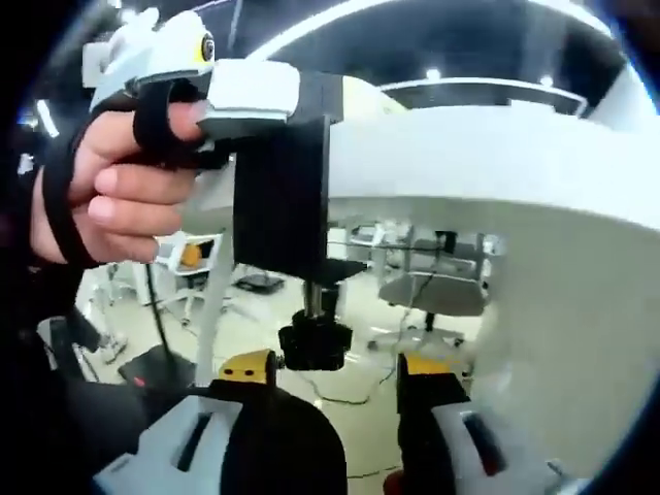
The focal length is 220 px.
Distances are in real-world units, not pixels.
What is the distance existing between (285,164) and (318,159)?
0.048 feet

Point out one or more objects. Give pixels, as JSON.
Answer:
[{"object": "tabletop", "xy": [496, 165]}]

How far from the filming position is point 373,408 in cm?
70.4

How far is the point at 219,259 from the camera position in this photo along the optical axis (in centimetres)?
59.0

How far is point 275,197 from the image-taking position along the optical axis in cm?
7.2

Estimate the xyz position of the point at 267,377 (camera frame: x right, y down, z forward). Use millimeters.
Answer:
(-30, 53, 74)

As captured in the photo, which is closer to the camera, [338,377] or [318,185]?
[318,185]

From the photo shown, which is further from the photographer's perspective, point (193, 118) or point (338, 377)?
point (338, 377)

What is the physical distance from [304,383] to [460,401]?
1019 millimetres

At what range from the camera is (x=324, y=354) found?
3.52 inches

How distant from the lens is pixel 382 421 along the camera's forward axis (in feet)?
2.071

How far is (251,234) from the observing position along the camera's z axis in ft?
0.267

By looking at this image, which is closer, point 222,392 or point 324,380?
point 222,392

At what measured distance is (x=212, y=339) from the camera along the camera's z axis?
59.1 cm

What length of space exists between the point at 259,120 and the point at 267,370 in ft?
0.323

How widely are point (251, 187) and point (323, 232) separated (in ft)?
0.129

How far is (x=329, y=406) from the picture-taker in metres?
0.721

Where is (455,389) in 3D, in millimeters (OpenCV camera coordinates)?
(45, 54, 62)
